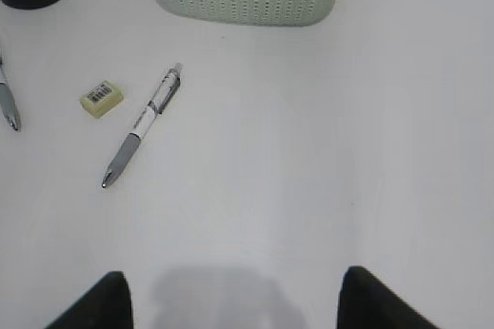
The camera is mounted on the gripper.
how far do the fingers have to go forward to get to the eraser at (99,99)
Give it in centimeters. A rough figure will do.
32
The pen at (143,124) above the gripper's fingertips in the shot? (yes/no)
yes
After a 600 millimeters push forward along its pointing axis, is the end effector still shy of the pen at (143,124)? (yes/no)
no
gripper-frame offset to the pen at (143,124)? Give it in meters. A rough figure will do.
left: 0.08, down: 0.03, forward: 0.30
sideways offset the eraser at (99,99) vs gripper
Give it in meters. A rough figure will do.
left: 0.12
